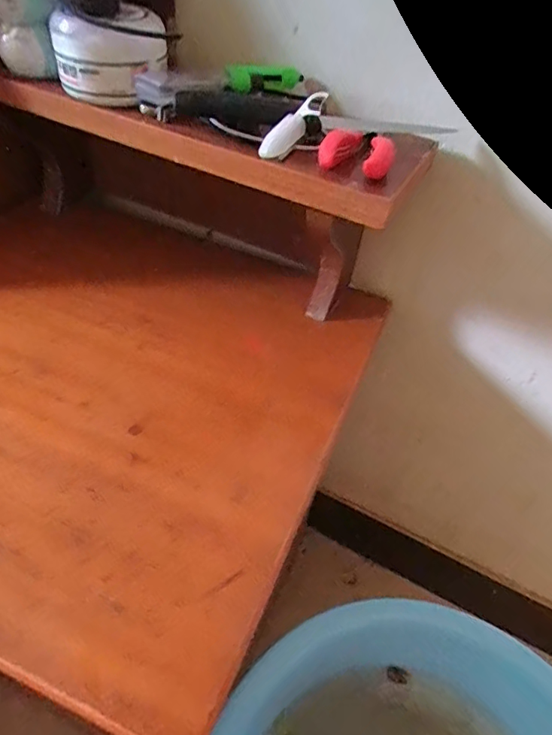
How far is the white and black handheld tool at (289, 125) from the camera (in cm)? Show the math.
Edges: (326, 91), (263, 159)
Real size across the line of sight: about 7.4 cm
Size in pixels = sqrt((326 - 263)^2 + (159 - 91)^2) = 93 px
Focal length: about 500 px
Distance = focal length * real size / size in pixels = 500 * 7.4 / 93 = 39.8 cm
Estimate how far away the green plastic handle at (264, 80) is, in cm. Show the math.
Edges: (226, 78), (303, 78)
Real size across the line of sight: about 7.1 cm
Size in pixels = 303 - 226 = 77 px
Distance = focal length * real size / size in pixels = 500 * 7.1 / 77 = 46.1 cm
